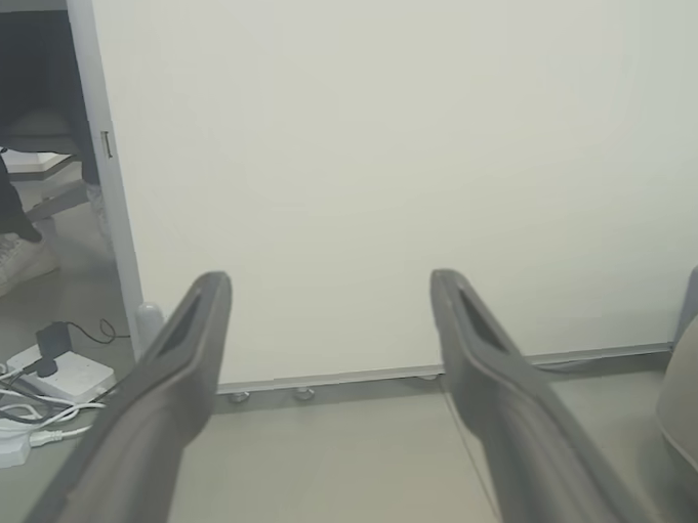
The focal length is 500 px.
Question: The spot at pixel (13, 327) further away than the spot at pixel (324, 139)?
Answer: yep

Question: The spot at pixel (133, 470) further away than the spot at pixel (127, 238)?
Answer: nope

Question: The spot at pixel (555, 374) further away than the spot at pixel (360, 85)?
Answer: yep

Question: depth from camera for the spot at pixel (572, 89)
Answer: 68.0 centimetres

